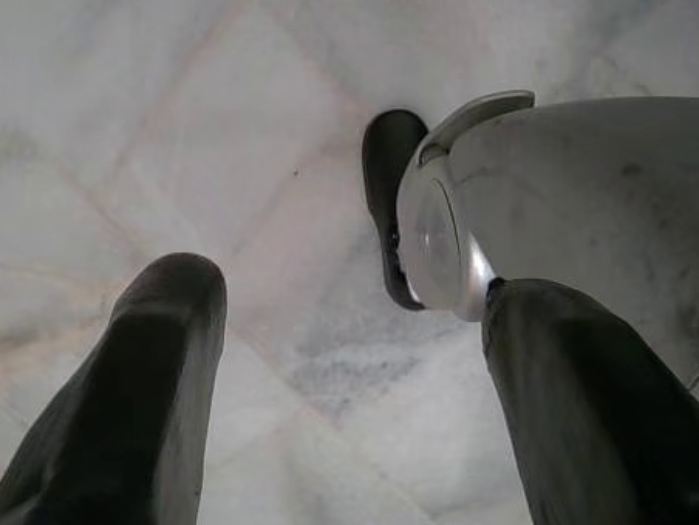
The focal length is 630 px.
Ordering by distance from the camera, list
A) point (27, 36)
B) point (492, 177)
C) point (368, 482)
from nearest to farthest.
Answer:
point (492, 177) → point (27, 36) → point (368, 482)

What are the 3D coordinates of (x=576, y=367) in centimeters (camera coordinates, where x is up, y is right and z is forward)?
(-1.2, 2.6, 7.6)

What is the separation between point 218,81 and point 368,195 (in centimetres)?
18.5

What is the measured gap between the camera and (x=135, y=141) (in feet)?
2.004

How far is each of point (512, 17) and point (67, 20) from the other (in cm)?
42.9

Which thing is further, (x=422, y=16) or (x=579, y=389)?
(x=422, y=16)

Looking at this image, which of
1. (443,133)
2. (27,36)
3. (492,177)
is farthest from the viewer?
(27,36)

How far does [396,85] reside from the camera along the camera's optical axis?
0.599 metres

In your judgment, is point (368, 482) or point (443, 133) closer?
point (443, 133)

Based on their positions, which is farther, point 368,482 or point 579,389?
point 368,482

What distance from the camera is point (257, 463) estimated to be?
68.2cm

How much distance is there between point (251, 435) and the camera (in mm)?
675

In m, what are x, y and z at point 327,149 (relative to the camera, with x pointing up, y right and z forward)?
(0.111, -0.022, 0.616)

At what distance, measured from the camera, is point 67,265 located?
64.0 centimetres

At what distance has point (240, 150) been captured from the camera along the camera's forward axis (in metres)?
0.615

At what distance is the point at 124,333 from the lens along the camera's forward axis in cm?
7.0

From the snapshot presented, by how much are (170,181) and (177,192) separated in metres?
0.013

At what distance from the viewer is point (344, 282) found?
642 mm

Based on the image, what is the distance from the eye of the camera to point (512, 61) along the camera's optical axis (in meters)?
0.598

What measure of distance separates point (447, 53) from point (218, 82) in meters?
0.222

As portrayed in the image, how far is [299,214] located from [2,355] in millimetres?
362

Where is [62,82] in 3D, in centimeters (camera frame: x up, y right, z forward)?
(17.8, -28.5, 59.6)

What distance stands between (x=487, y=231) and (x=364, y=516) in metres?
0.557
